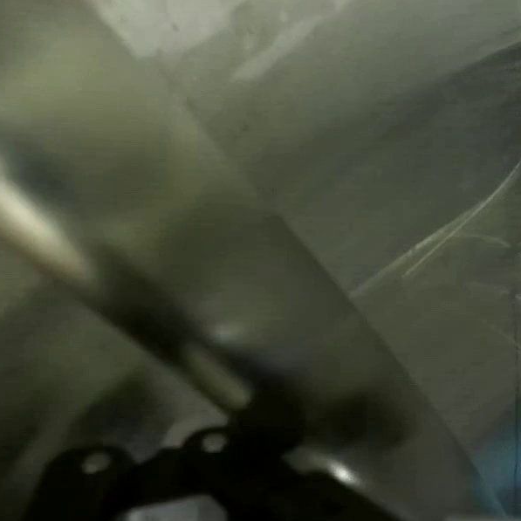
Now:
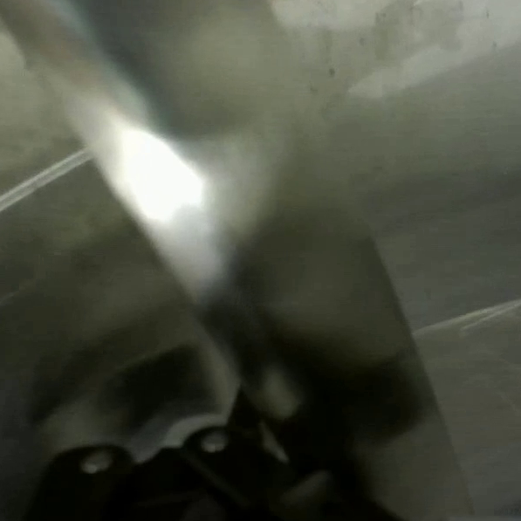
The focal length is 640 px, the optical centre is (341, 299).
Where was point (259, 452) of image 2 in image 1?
on the gripper
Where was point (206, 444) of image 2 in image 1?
on the gripper
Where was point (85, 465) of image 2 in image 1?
on the gripper
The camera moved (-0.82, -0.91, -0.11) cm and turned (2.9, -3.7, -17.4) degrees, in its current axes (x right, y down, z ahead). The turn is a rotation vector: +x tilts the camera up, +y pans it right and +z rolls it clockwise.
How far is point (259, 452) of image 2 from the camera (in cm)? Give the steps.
In image 1: it moves with the camera, so can't triangulate
Depth ≈ 11.3 cm
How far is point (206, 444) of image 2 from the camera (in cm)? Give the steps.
In image 1: it moves with the camera, so can't triangulate
Depth ≈ 11.4 cm
